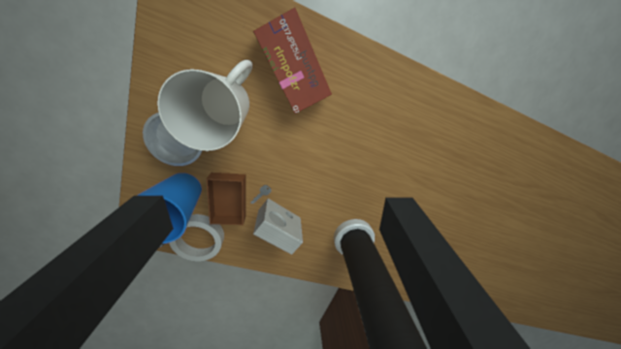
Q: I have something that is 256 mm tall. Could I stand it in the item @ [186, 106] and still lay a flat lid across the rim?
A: no
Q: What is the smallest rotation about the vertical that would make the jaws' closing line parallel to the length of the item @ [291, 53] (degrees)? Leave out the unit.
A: 63
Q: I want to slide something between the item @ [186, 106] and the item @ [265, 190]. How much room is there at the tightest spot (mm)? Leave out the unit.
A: 125
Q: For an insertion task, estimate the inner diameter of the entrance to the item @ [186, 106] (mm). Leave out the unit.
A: 90
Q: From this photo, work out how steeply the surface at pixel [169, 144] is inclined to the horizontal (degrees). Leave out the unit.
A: 1
